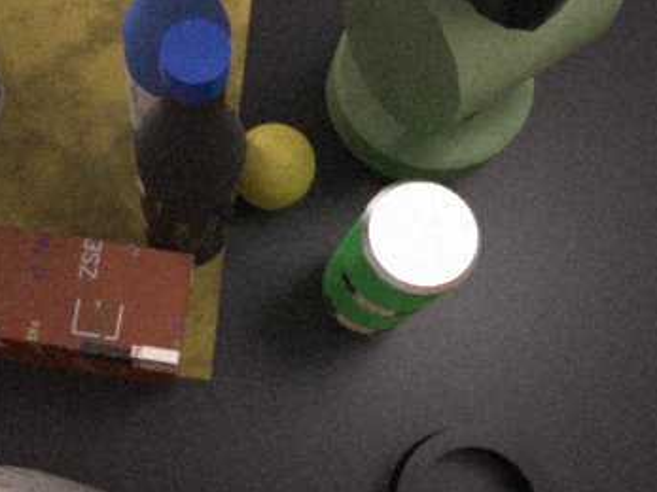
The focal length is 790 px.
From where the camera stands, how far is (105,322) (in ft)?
1.401

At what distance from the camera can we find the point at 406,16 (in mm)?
468

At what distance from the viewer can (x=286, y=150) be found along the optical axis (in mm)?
521

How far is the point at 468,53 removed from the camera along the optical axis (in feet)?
1.494

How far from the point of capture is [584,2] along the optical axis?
0.487m
